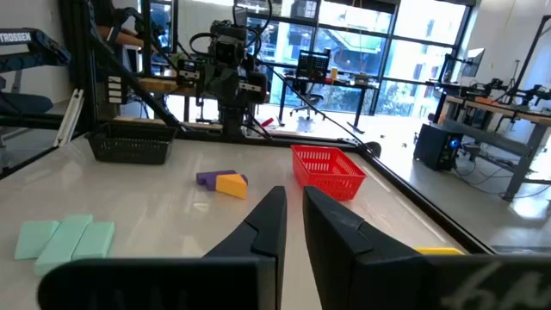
- If the matte teal cube located at (92, 248) were turned to face the orange block located at (230, 182), would it be facing to the right or left in the photo?
- right
- Would an on-camera flash light the orange block located at (230, 182) more strongly than the matte teal cube located at (92, 248)?
- no
- If a line-scan sensor read this frame column by column starting from the right edge, which would it capture first, the orange block located at (230, 182) or the matte teal cube located at (92, 248)?
- the orange block
